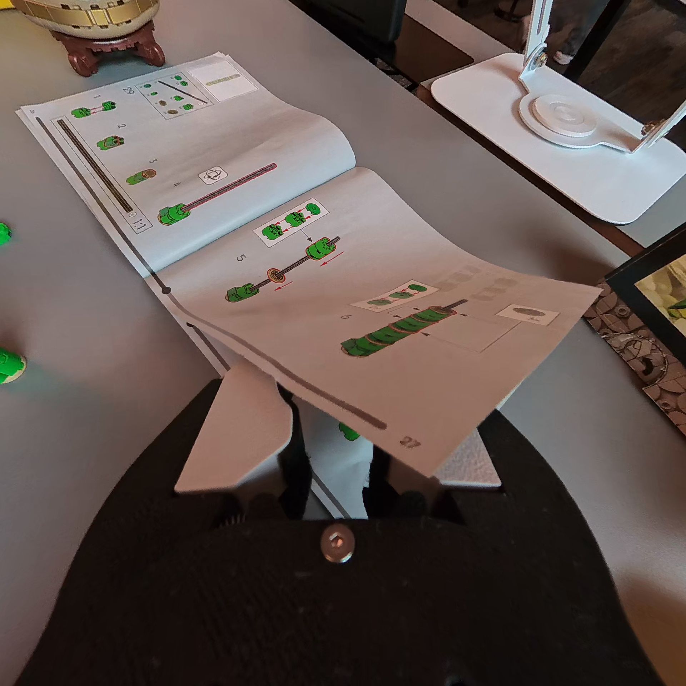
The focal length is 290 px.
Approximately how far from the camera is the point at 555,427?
0.161 m

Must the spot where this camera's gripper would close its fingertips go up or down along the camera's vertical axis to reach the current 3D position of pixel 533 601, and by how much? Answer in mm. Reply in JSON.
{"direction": "down", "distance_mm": 52}

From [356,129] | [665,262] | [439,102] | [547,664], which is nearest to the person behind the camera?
[547,664]

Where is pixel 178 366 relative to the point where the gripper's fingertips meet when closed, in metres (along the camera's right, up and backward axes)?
(-0.086, -0.026, -0.001)

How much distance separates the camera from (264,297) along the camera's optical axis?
0.171 meters

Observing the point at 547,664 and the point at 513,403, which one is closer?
the point at 547,664

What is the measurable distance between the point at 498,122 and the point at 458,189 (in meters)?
0.106

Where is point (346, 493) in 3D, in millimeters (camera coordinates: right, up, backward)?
(1, -72, -138)

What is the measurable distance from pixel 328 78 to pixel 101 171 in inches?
8.65

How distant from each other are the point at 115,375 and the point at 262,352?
10.2 centimetres

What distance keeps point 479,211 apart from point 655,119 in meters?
2.607

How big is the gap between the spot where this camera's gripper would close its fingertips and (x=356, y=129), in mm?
200

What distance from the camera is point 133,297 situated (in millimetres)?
168

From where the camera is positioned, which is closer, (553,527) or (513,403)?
(553,527)

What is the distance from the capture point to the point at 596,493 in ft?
0.488

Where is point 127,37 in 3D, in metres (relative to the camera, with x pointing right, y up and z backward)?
(-0.175, 0.248, -0.233)

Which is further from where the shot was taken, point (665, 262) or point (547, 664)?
point (665, 262)

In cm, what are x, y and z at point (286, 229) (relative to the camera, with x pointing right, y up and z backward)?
(-3.8, 7.6, -19.3)

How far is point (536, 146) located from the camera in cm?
26.2

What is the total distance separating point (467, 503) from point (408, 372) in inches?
1.44

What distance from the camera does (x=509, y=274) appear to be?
0.185 m

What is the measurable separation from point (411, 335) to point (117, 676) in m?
0.100

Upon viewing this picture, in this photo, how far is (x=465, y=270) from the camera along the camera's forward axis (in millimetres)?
195

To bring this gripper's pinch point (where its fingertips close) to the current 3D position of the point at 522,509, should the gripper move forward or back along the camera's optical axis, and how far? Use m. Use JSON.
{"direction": "back", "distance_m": 0.095}

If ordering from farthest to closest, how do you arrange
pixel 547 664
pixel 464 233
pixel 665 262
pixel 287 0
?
1. pixel 287 0
2. pixel 464 233
3. pixel 665 262
4. pixel 547 664

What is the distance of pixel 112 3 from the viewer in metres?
0.208

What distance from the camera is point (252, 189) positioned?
195mm
